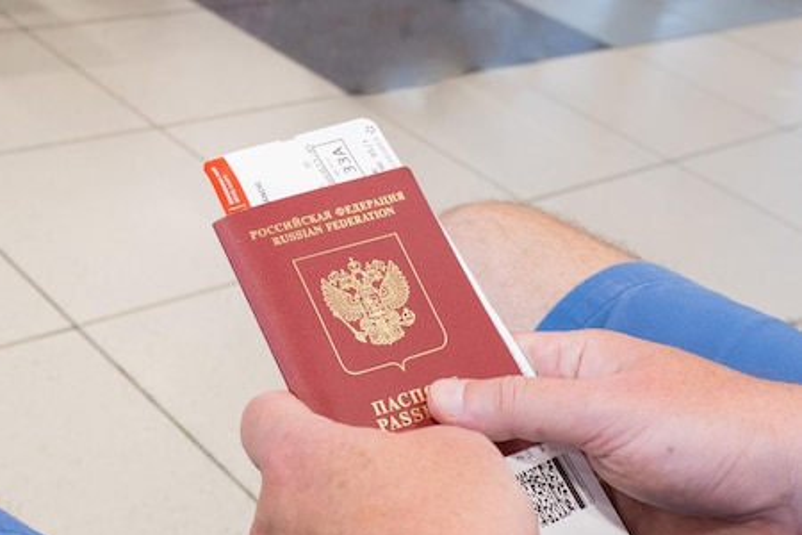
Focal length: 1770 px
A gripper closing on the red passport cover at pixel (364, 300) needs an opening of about 93 mm.
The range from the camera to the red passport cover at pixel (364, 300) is 734 mm.
